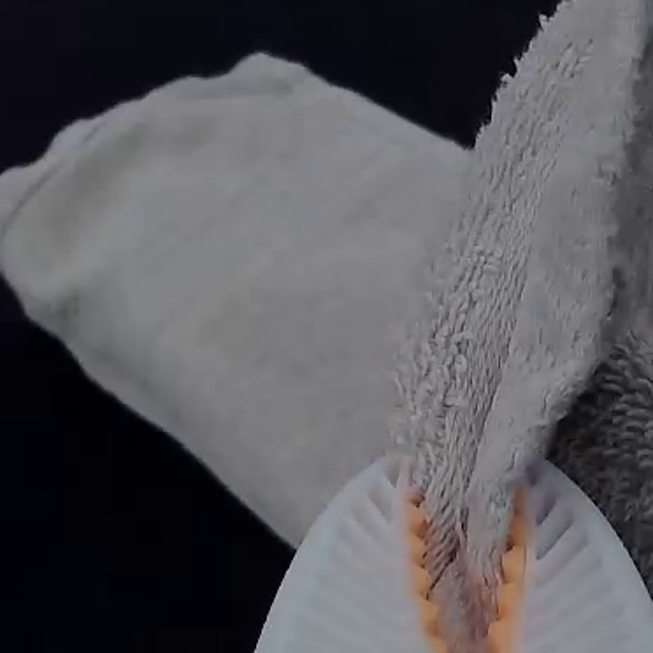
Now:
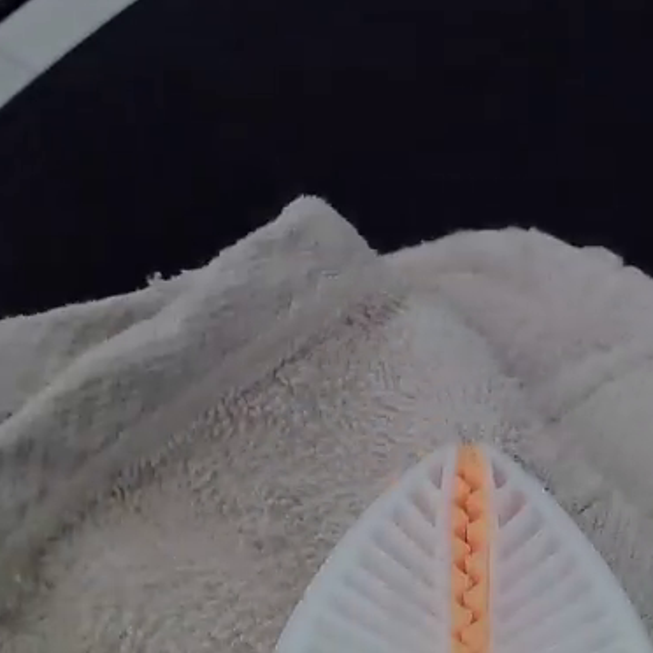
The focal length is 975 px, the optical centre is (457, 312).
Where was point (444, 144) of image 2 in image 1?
out of view
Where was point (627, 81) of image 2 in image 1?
out of view
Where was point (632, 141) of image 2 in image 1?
out of view
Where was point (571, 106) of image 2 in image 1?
out of view
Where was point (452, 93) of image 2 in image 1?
out of view
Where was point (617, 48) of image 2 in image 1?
out of view
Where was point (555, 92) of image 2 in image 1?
out of view
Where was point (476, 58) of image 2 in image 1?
out of view
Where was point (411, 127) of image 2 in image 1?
out of view
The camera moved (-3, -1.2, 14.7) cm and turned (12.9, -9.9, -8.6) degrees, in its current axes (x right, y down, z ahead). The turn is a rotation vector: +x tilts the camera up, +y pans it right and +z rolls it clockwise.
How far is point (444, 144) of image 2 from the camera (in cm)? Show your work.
Same point in image 1: out of view, so can't triangulate
Depth ≈ 27.7 cm
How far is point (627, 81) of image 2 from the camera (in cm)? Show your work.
Same point in image 1: out of view, so can't triangulate
Depth ≈ 26.9 cm
